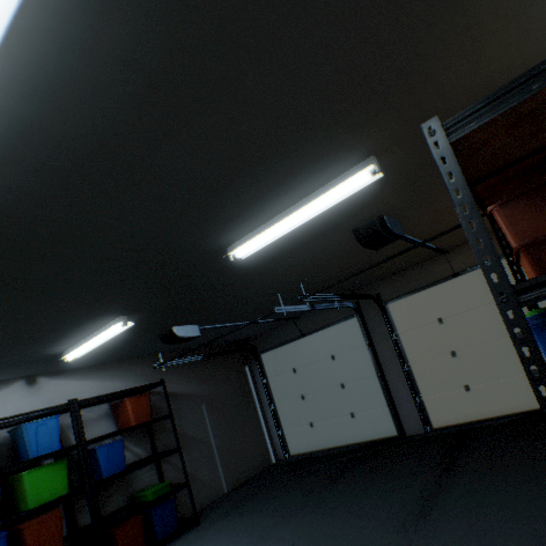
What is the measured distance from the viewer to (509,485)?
2868 mm

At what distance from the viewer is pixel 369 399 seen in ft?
19.4

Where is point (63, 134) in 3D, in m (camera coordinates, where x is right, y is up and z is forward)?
(-0.70, 0.46, 1.38)

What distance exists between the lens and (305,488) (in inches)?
186

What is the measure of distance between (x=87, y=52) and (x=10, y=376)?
182 inches

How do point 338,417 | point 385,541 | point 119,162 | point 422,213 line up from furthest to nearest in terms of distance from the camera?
point 338,417 > point 422,213 > point 385,541 > point 119,162

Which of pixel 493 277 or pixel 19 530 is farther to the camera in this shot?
pixel 493 277

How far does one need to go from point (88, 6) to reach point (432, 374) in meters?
5.63

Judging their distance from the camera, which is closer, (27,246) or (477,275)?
(27,246)

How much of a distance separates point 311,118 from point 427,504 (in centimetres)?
332

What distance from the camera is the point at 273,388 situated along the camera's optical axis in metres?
7.19

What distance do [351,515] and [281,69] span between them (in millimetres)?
3790

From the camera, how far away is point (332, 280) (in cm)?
482

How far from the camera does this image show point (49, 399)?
4.81m

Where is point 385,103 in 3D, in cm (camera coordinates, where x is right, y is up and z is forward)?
(51, 75, 167)

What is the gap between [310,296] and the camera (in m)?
4.32

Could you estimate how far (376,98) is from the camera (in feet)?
5.33

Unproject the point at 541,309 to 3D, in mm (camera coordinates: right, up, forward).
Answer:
(1131, -153, 1439)

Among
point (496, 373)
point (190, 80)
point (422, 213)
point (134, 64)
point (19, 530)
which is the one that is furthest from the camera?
point (496, 373)

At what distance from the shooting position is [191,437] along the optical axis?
5945mm

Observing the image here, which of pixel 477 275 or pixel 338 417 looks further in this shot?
pixel 338 417

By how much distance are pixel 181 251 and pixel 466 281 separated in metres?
4.25

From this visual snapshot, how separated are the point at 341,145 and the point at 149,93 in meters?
0.95
